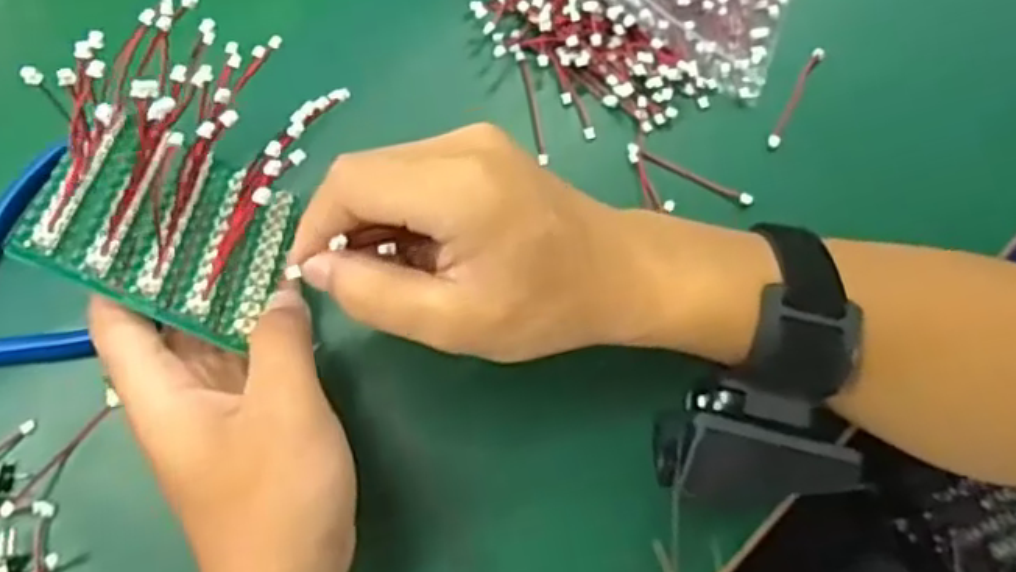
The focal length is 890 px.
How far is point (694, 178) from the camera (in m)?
0.387
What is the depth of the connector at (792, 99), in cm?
40.3
